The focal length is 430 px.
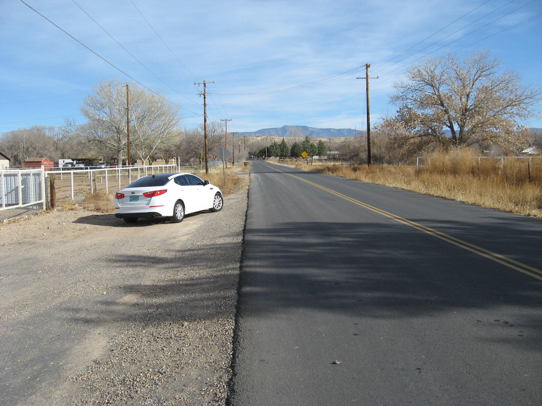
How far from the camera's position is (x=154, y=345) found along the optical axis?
14.0ft

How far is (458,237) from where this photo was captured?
29.3ft

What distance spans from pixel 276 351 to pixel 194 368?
2.50ft

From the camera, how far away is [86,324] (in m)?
4.91

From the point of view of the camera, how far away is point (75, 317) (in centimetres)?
518

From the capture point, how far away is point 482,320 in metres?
4.51

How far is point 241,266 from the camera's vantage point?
7.24 meters

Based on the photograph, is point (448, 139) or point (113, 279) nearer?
point (113, 279)

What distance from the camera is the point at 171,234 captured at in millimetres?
11000

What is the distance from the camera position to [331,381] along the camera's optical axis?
343cm

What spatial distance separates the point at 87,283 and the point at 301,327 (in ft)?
12.7

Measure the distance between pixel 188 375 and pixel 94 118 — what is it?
5376 centimetres

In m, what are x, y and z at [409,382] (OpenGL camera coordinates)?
(1.09, -1.42, -3.37)

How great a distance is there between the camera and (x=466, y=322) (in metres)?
4.48

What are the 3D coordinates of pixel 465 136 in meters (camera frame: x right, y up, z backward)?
(16.48, 5.62, -36.09)

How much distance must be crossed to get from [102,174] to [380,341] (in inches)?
2136

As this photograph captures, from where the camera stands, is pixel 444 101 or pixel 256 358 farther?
pixel 444 101

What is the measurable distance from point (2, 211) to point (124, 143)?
4136 cm

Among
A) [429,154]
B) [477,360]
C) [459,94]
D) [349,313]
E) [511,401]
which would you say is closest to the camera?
[511,401]

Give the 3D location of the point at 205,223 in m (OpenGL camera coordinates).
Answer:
(-1.98, -0.62, -12.85)

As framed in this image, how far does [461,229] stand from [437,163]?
17.6 m

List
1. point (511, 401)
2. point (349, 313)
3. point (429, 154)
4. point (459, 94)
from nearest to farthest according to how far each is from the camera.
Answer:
1. point (511, 401)
2. point (349, 313)
3. point (429, 154)
4. point (459, 94)
